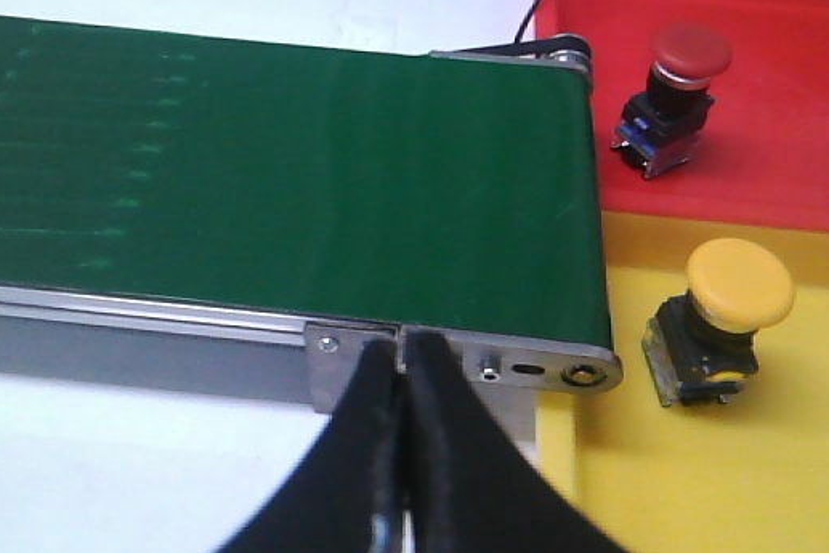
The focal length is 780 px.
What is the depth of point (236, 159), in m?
0.328
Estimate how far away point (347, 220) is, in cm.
30.9
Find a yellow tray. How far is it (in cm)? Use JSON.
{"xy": [778, 486], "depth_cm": 31.4}
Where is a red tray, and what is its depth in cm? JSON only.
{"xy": [807, 146], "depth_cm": 43.6}
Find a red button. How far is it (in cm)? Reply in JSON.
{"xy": [693, 50], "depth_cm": 36.8}
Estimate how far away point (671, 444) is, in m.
0.323
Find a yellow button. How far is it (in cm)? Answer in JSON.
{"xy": [740, 282], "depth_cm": 28.7}
